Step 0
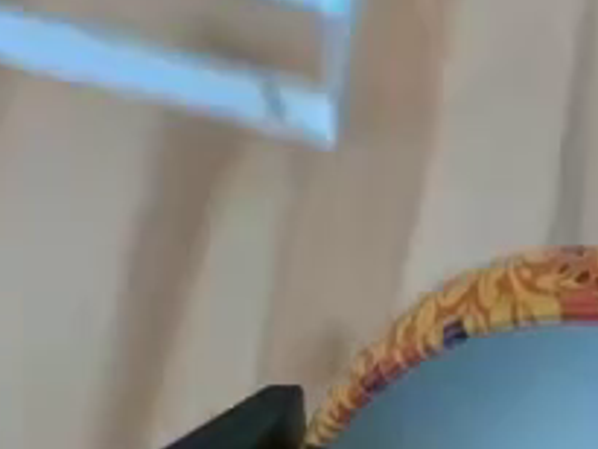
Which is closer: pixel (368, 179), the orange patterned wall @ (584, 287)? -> The orange patterned wall @ (584, 287).
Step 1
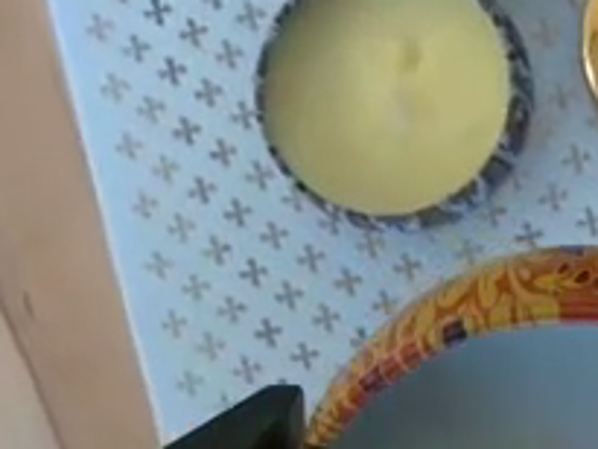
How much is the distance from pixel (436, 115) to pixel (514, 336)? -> 12.9 cm.
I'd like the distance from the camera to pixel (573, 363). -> 8.4 cm.
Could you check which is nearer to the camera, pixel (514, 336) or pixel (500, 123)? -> Pixel (514, 336).
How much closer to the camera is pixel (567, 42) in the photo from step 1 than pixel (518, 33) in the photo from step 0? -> 8.5 cm.
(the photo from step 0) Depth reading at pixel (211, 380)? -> 30.7 cm.
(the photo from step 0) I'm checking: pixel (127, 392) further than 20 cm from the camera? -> Yes.
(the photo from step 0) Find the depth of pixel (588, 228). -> 30.7 cm.
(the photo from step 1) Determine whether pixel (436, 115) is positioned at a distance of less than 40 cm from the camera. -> Yes.
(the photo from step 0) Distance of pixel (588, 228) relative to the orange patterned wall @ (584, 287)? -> 23.7 cm.
